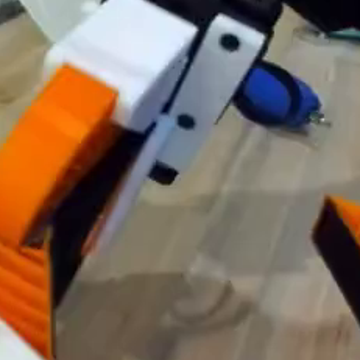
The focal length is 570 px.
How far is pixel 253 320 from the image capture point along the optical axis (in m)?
0.389

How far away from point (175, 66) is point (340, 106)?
509mm

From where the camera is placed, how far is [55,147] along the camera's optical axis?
144mm

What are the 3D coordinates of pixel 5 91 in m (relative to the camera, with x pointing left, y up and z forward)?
(0.182, 0.094, 0.576)

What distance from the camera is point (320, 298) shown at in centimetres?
42.0

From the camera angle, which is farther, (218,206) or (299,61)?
(299,61)

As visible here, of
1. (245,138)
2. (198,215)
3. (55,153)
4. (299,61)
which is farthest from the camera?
(299,61)

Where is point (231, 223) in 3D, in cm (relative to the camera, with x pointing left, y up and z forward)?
(-3.9, -3.5, 46.8)

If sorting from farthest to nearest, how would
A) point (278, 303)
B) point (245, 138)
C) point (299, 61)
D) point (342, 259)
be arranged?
point (299, 61), point (245, 138), point (278, 303), point (342, 259)

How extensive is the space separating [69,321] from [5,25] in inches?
19.18

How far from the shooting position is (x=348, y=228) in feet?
0.546

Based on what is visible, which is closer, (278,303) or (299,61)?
(278,303)

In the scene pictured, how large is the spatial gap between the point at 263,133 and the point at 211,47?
397mm

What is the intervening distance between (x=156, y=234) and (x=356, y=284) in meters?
0.284

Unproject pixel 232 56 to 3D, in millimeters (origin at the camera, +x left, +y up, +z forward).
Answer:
(-18, 43, 210)

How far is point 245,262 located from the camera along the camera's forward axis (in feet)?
1.426

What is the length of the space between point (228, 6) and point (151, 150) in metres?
0.057

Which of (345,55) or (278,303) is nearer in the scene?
(278,303)

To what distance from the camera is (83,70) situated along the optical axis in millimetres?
166

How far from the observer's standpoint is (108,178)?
0.672ft

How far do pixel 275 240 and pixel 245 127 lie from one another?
17.1 centimetres

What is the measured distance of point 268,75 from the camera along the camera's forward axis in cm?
61.3

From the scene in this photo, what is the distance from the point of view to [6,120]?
531mm
